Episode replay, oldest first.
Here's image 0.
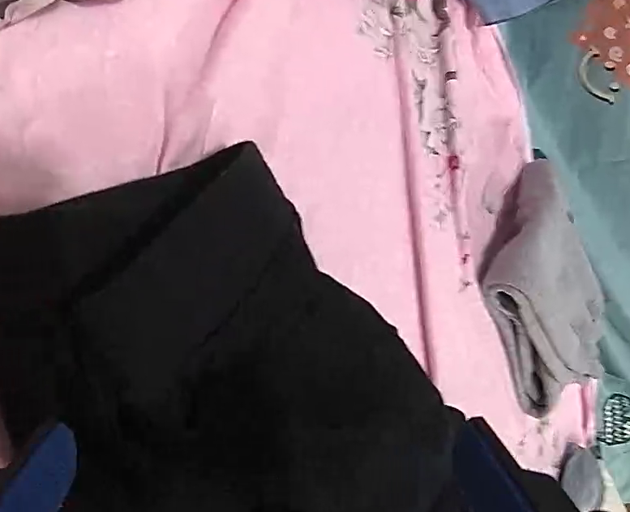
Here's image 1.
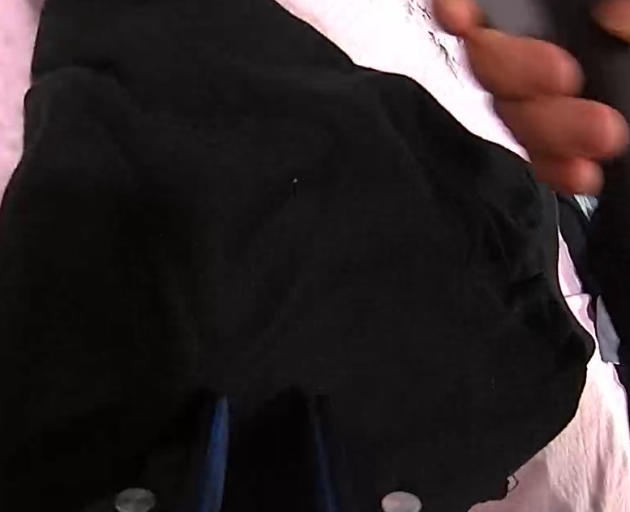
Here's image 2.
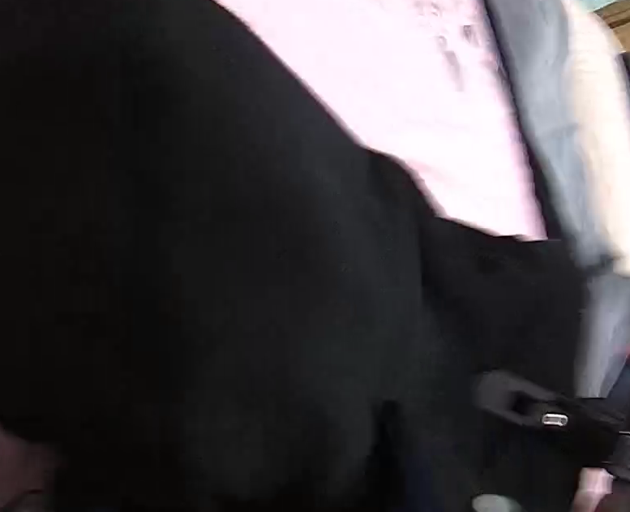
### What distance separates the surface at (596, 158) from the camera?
about 587 mm

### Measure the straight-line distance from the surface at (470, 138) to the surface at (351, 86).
about 152 mm

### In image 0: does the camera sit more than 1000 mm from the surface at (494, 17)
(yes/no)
no

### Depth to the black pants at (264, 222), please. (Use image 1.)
about 146 mm

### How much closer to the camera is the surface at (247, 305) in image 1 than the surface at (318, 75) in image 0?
185 mm

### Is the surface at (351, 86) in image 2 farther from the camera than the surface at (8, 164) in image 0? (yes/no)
yes

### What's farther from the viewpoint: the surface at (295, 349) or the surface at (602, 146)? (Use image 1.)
the surface at (295, 349)

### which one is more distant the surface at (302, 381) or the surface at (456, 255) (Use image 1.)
the surface at (456, 255)

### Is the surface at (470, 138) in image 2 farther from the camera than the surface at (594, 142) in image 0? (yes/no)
no

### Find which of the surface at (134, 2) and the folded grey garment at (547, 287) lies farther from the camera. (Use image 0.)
the folded grey garment at (547, 287)

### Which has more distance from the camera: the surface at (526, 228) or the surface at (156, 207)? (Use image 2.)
the surface at (526, 228)

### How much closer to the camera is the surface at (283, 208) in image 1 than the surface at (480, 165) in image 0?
372 mm

